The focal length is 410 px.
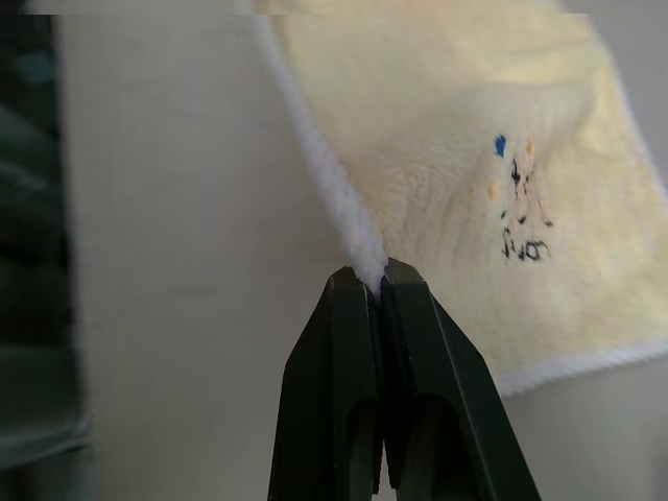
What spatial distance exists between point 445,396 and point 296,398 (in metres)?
0.021

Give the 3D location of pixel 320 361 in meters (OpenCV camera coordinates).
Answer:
(-0.001, 0.017, 0.064)

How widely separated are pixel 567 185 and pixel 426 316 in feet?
0.520

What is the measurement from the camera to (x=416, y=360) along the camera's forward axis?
0.202 ft

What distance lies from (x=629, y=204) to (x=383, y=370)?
208mm

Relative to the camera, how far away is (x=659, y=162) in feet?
0.789

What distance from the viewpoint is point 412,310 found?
6.9 cm

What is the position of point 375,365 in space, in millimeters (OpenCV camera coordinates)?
(7, 18, 63)

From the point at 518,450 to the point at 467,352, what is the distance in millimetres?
16

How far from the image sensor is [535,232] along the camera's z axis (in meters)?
0.168

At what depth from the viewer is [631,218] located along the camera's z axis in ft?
0.679

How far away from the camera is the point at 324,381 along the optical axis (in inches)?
2.42

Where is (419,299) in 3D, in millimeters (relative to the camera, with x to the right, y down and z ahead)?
(16, 8, 71)

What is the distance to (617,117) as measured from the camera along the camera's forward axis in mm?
225

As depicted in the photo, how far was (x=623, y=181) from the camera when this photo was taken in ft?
0.691

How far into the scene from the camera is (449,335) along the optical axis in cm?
6.8
